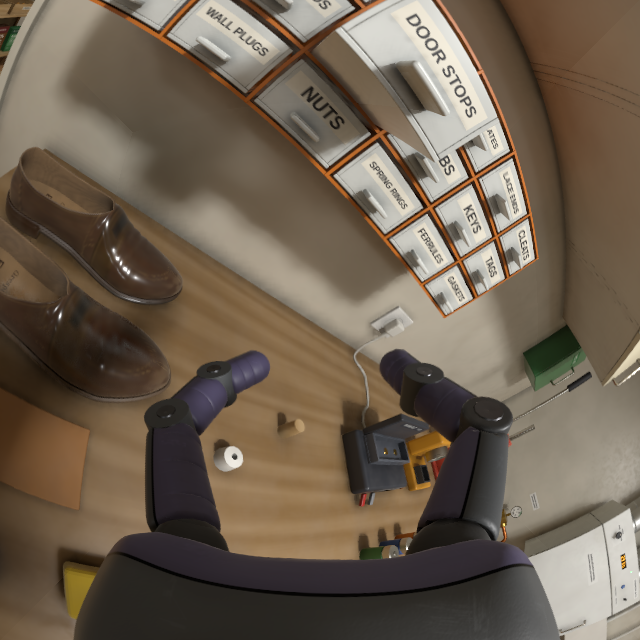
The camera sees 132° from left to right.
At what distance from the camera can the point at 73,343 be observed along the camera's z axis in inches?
6.73

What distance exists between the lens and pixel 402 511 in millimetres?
502

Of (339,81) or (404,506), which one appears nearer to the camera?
(339,81)

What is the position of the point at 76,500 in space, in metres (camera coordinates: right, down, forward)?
(-0.208, 0.154, 0.134)

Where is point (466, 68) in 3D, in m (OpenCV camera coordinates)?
(0.079, -0.135, 0.090)

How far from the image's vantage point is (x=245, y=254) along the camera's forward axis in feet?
1.558

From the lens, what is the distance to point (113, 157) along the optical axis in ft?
0.945

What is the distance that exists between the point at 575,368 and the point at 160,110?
2118 millimetres

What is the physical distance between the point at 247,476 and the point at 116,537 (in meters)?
0.180

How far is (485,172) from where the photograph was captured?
247 mm

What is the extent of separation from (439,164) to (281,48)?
0.619 feet

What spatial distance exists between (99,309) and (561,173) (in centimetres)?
78.5

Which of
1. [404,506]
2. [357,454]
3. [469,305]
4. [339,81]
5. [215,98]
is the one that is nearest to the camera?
[339,81]

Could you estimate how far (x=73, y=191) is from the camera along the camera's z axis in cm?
22.4

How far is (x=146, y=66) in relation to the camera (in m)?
0.202

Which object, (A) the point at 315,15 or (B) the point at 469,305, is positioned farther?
(B) the point at 469,305

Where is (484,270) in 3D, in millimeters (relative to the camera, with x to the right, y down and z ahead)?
(247, -74, 362)

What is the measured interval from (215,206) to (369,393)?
54.4cm

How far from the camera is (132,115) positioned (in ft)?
0.822

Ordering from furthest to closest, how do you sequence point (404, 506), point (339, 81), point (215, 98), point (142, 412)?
point (404, 506), point (215, 98), point (142, 412), point (339, 81)

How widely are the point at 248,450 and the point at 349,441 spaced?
213mm

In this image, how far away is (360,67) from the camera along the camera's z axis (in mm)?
102

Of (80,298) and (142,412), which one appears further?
(142,412)
